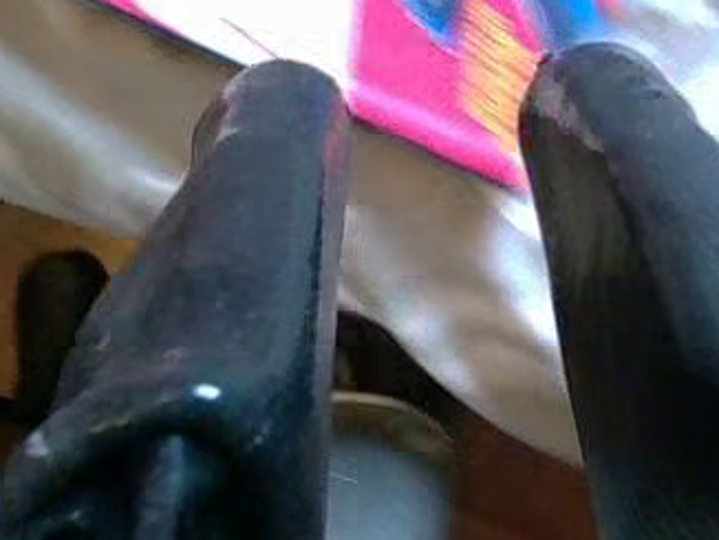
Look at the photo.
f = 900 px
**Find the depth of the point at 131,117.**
26.2cm

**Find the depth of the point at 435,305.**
26.2cm

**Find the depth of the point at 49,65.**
26.0cm

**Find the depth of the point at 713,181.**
6.6cm

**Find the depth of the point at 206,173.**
7.0cm

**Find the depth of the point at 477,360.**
26.4cm

